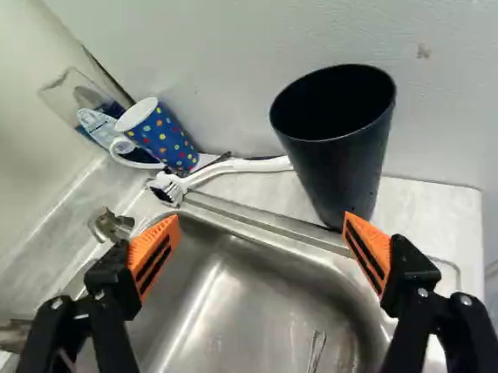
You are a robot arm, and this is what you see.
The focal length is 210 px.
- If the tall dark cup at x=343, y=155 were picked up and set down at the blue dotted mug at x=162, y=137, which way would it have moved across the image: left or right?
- Left
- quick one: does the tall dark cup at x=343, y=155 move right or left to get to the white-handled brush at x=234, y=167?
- Left
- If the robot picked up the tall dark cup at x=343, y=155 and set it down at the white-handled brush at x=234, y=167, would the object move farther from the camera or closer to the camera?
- Farther
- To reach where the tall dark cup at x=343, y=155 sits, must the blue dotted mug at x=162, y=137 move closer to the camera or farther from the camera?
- Closer
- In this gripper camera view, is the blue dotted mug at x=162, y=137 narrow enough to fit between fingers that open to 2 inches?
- No
